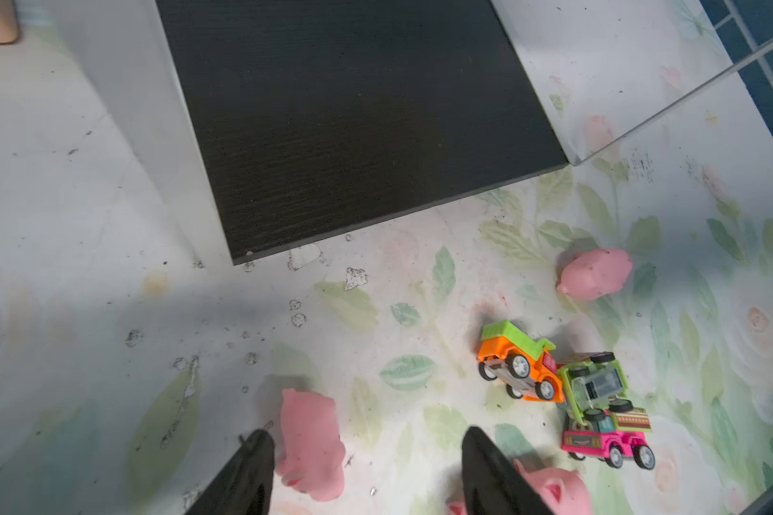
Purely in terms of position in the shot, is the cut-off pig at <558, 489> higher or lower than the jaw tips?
The cut-off pig at <558, 489> is lower in the shot.
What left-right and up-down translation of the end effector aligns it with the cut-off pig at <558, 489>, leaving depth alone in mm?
104 millimeters to the right and 97 millimeters down.
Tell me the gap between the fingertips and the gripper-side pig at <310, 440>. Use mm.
Around 63 millimeters, I'd say.
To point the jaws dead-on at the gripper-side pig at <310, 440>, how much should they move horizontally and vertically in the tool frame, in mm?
Go 25 millimeters to the left and 49 millimeters down.
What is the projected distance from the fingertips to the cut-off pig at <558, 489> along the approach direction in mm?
Approx. 37 millimeters.
